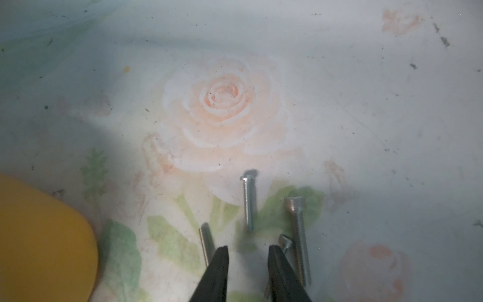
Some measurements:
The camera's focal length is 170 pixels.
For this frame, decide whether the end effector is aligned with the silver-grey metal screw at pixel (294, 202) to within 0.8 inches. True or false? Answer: False.
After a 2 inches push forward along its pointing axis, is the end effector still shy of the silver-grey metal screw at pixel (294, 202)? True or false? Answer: False.
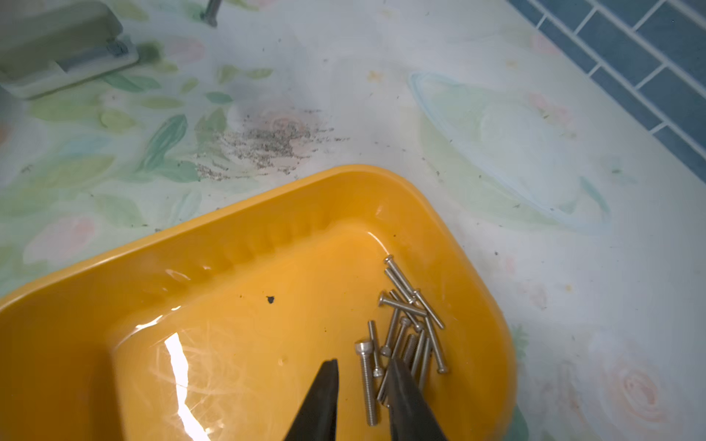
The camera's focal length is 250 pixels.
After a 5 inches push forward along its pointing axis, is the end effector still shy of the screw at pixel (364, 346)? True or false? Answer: False.
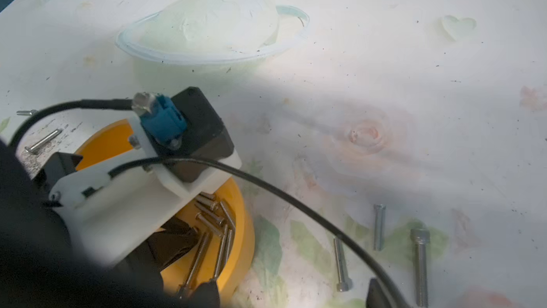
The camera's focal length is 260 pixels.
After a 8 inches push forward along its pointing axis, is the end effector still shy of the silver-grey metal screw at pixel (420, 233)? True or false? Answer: False.
